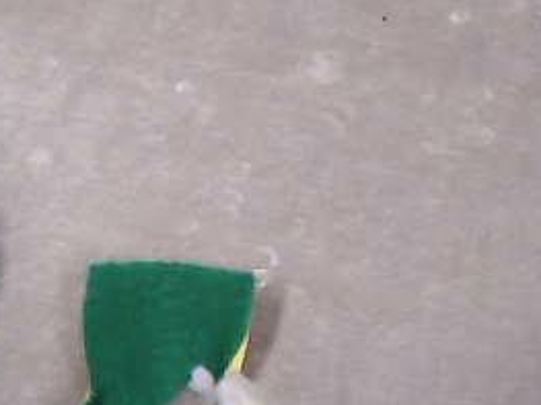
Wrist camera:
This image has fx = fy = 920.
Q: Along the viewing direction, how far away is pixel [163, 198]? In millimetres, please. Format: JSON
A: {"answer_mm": 436}
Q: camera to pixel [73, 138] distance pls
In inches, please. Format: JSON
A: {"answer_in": 18.2}
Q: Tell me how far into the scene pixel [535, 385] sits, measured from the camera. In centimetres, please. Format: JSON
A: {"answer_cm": 37.2}
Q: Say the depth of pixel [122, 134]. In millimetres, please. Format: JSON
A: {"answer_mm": 464}
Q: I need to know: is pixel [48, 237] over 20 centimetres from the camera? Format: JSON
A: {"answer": true}
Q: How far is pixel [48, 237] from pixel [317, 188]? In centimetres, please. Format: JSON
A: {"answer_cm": 12.8}
